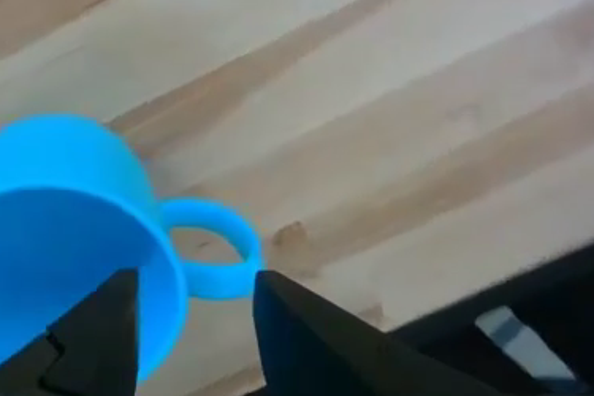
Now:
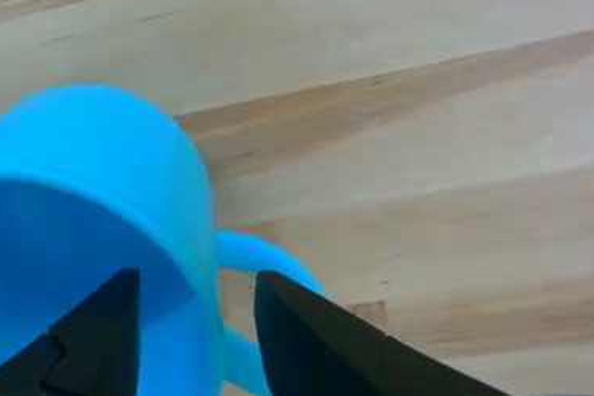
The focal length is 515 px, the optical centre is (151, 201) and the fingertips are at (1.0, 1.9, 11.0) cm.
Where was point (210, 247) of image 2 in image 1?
[161, 214]
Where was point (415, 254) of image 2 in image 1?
[311, 178]
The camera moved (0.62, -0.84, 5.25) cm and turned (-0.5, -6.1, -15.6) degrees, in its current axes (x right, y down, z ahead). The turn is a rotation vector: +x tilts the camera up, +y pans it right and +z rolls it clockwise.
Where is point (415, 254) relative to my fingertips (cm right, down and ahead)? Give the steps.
Match in image 1: (311, 178)
Lens distortion: small
Corrected for the turn = (311, 178) rotated by (0.5, 6.1, 15.6) degrees = (374, 226)
Disparity in x = 374 - 415 = -41 px
Pixels from centre = 374 - 151 = 223 px
Depth = (focal length * move right - pixels from centre * move ahead) / disparity = (515 * 0.62 - 223 * 5.25) / (-41) = (319.3 - 1170.75) / (-41) = -851.45 / (-41) = 20.8 cm
Right of the camera = (x - centre x) * depth / focal length = (415 - 151) * 20.8 / 515 = 10.7 cm
Down from the camera = (y - centre y) * depth / focal length = (254 - 201) * 20.8 / 515 = 2.1 cm
Offset = (right, down, depth) - fingertips = (10.7, 2.1, 20.8) - (1.0, 1.9, 11.0) = (9.7, 0.2, 9.8) cm
Between the fingers? no
